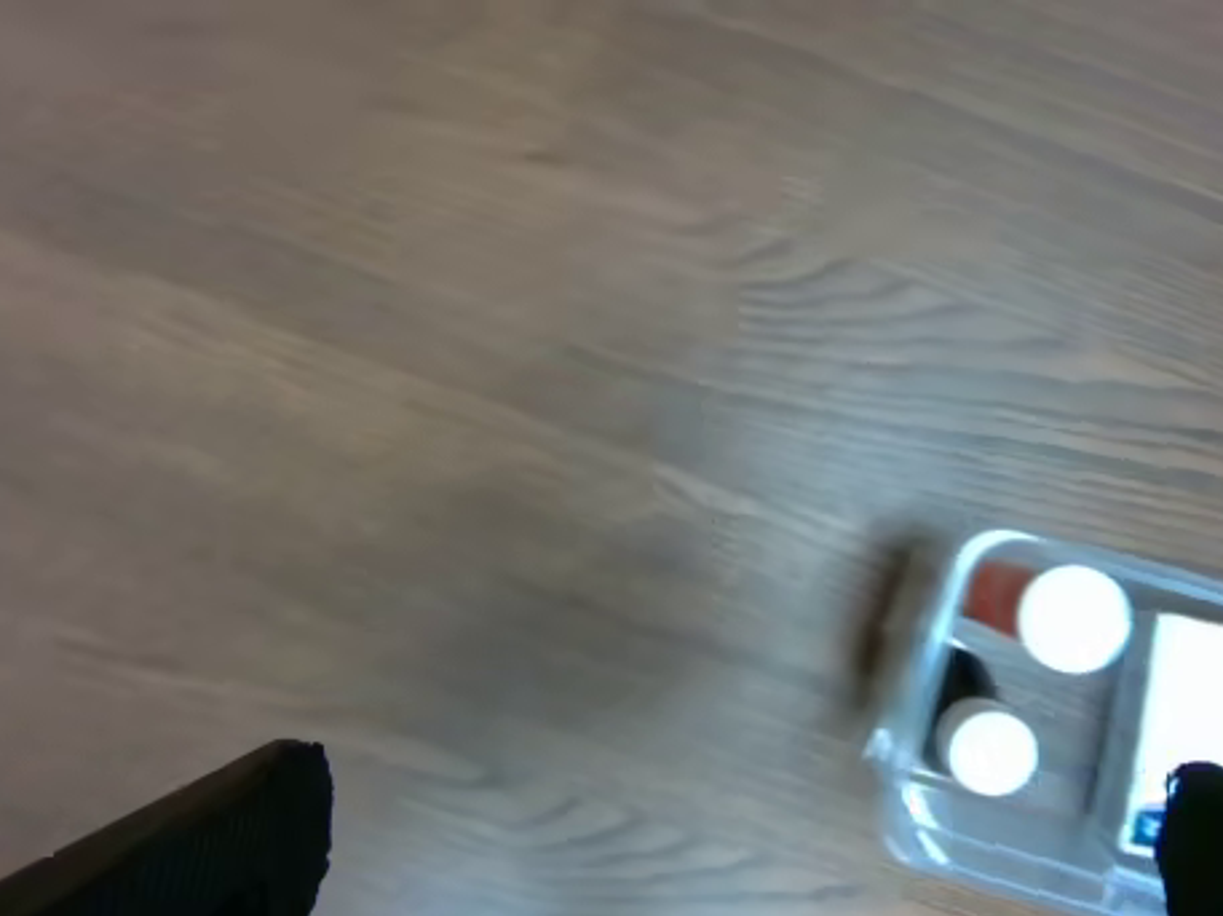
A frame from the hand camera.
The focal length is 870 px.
Q1. Compared with 23 millimetres, is the white cap at column 1074, row 606 narrower?
A1. no

Q2. If someone slid the white cap at column 1074, row 606 over to the container at column 1034, row 842, would it travel up or down in the frame?
A2. down

Q3. quick depth q: does the white cap at column 1074, row 606 need to go farther from the cam or closer to the cam to get to the container at column 1034, row 842?
A3. farther

